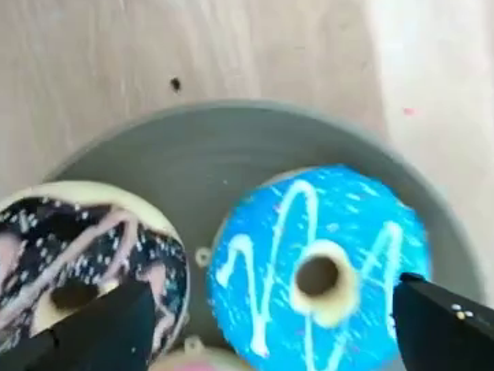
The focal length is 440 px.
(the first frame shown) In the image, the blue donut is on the right.
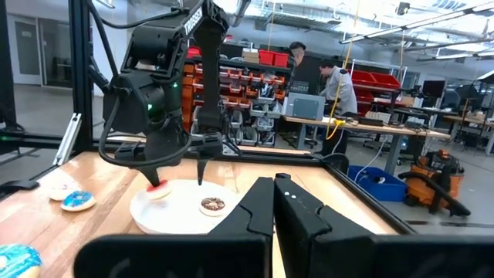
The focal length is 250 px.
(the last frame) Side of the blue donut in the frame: left.
